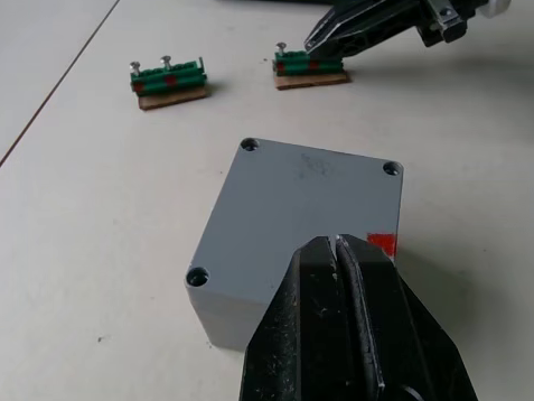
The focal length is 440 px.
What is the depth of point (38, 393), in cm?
18.2
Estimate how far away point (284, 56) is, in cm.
29.0
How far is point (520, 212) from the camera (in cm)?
23.2
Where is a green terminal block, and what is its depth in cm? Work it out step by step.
Location: (164, 81)
Edges: (129, 81), (203, 68)
Span in the image = √((203 - 129)² + (81 - 68)²) = 75 px
Real span ≈ 4.7 cm
Distance from the camera = focal length · real span / span in the image = 440 · 4.7 / 75 = 27.6 cm
